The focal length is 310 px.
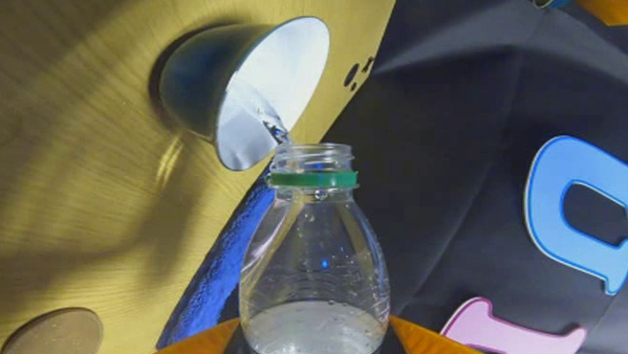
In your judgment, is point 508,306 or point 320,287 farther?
point 508,306

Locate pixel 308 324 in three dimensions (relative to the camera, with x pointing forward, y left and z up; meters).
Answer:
(0.100, 0.002, -0.059)

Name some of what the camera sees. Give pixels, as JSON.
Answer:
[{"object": "water bottle", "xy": [313, 285]}, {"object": "round coaster", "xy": [51, 346]}, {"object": "teacup", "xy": [260, 89]}]

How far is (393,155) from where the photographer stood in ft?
2.128

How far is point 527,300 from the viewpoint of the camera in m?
0.406

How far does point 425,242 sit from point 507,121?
0.371 metres

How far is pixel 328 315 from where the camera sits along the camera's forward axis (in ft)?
0.332

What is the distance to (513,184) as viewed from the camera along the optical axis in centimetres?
53.8

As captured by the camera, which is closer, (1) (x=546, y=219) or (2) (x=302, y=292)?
(2) (x=302, y=292)

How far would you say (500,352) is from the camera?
0.367m

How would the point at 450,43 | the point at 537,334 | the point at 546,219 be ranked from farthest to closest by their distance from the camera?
the point at 450,43
the point at 546,219
the point at 537,334

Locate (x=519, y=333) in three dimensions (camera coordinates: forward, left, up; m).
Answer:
(0.377, -0.349, -0.272)

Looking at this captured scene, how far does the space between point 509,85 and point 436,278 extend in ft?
1.695

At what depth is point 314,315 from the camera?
0.101m

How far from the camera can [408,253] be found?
519 millimetres

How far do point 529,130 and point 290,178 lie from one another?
2.273ft

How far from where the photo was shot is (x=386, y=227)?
1.837 feet
